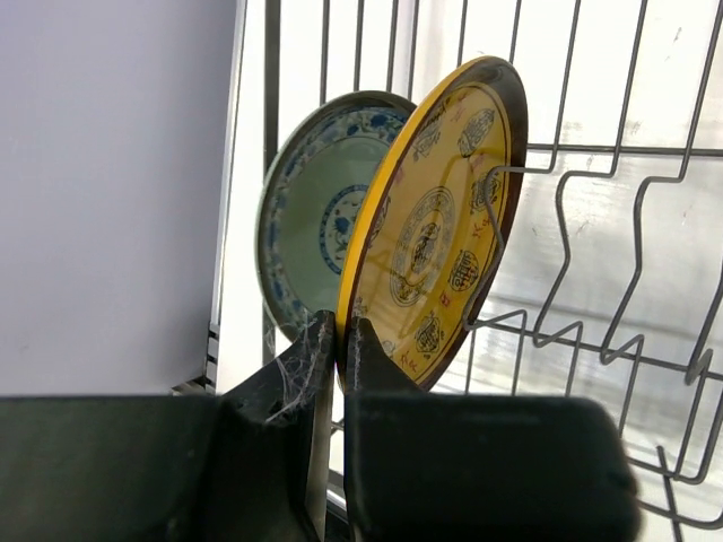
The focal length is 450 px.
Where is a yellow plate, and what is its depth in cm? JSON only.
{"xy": [412, 271], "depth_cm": 18.7}
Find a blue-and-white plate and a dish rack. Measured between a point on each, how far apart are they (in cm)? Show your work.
Blue-and-white plate: at (320, 175), depth ≈ 22.3 cm
Dish rack: at (566, 328), depth ≈ 27.8 cm
Gap in the image plane ≈ 17.1 cm
Depth gap = 27.8 - 22.3 = 5.5 cm
Total distance = √(gap in the image plane² + depth gap²) = √(17.1² + 5.5²) = 18.0 cm
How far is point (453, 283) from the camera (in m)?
0.215
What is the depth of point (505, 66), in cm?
16.7
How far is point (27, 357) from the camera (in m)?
0.352
